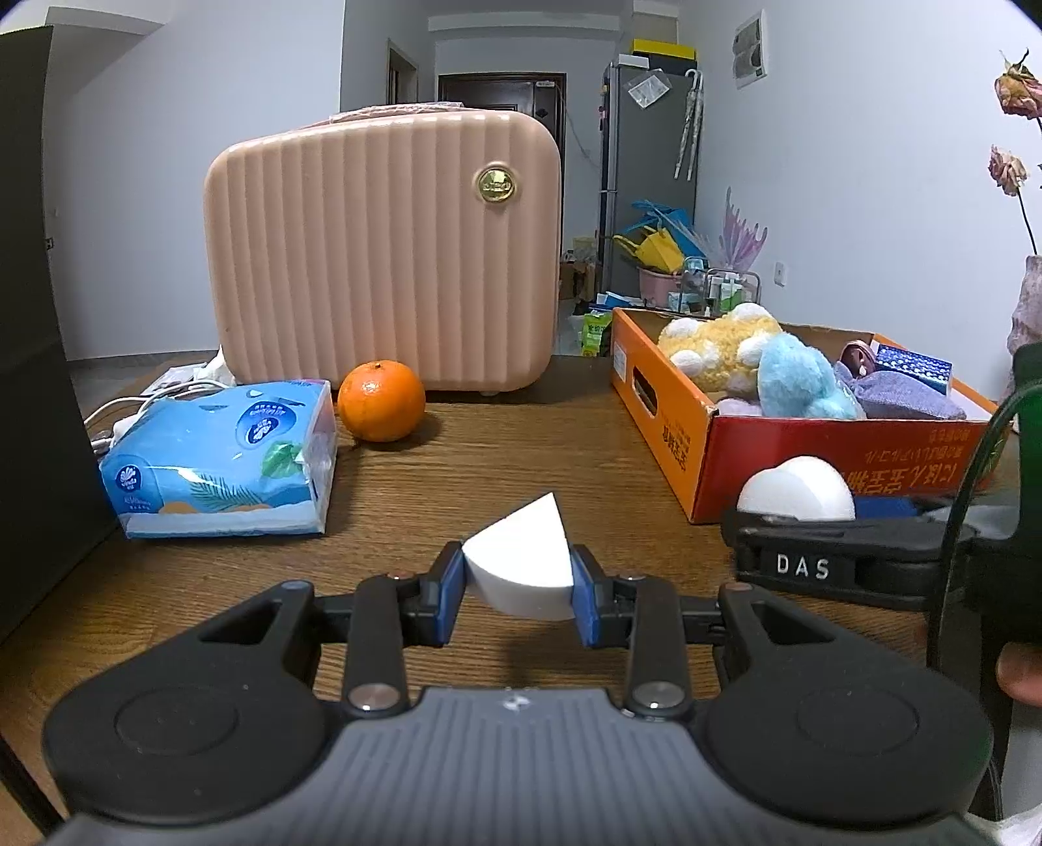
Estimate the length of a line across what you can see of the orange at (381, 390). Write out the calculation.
Actual size ≈ 5.8 cm
Opposite edges: (381, 360), (381, 442)
Apparent size = 442 - 360 = 82 px
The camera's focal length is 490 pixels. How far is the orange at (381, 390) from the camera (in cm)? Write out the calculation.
Depth = focal length · actual size / apparent size = 490 · 5.8 / 82 = 34.7 cm
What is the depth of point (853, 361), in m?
0.377
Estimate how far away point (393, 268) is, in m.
0.344
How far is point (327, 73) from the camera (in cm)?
185.2
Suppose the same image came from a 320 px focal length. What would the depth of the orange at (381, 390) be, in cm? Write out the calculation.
Depth = focal length · actual size / apparent size = 320 · 5.8 / 82 = 22.6 cm
